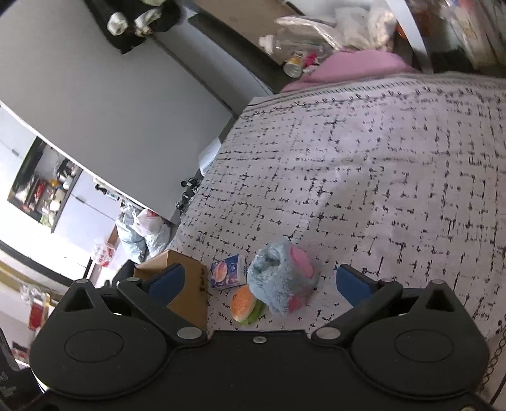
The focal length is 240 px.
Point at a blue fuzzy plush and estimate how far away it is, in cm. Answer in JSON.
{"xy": [281, 278], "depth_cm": 25.7}
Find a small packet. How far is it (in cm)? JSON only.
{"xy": [228, 272], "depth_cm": 38.6}
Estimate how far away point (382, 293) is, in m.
0.07
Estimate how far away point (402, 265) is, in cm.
22.8
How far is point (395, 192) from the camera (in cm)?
27.3
